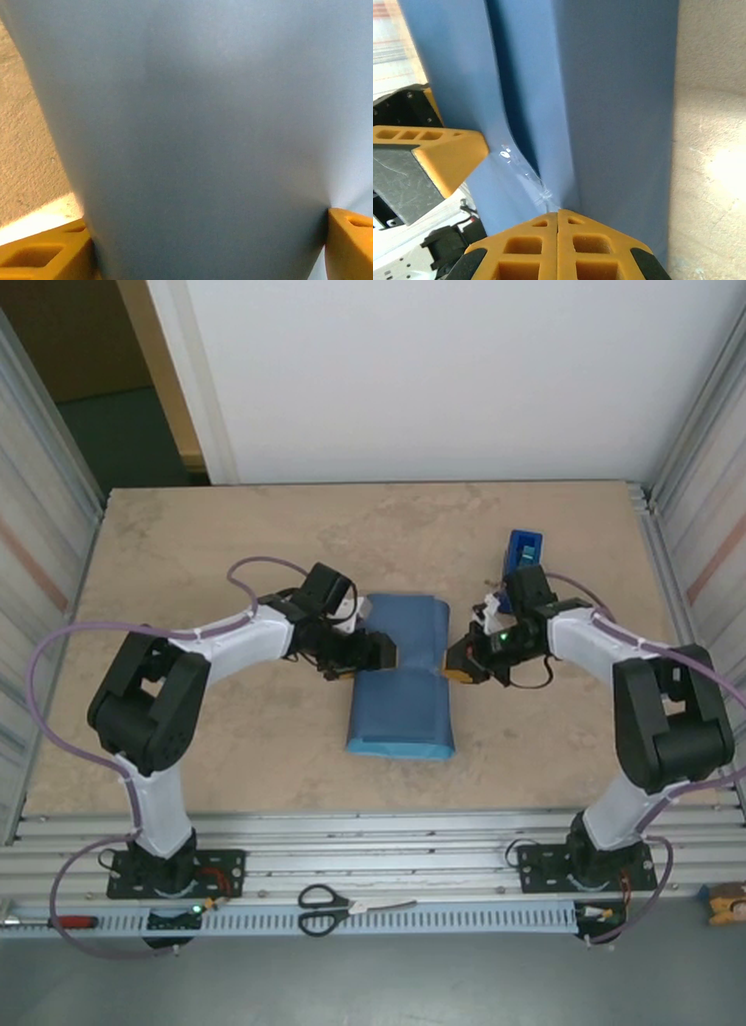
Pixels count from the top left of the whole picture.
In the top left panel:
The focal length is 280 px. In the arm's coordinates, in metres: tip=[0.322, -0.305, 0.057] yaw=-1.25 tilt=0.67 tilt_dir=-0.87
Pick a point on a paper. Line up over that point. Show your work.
Paper: at (216, 110)
Spot straight below the gripper: (215, 224)
Error right in the image ≈ -0.013 m
Error up in the image ≈ 0.043 m
Image right, in the arm's axes = (cos(yaw), sin(yaw)) = (cos(-1.25), sin(-1.25)) = (0.315, -0.949)
Image up, in the arm's axes = (-sin(yaw), cos(yaw)) = (0.949, 0.315)
Move = error right × image right + error up × image up = -0.013 × (0.315, -0.949) + 0.043 × (0.949, 0.315) = (0.037, 0.026) m
New position = tip + move = (0.322, -0.305) + (0.037, 0.026) = (0.359, -0.279) m
Length of the move = √(0.037² + 0.026²) = 0.045 m
Lined up already (within 0.02 m)? 0.045 ≥ 0.02, so no
